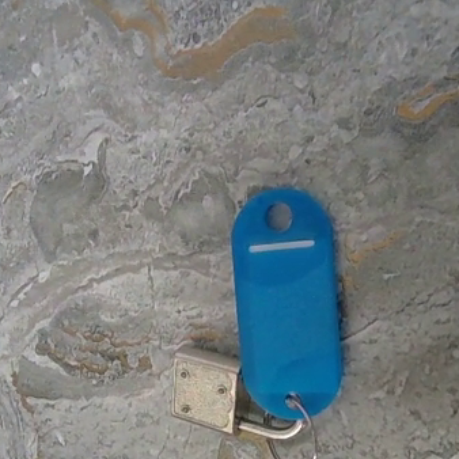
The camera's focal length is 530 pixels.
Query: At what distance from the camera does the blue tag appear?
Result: Close to 10.6 centimeters.
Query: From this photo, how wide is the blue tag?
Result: Probably around 2.1 centimeters.
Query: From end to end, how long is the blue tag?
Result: Roughly 4.8 centimeters.
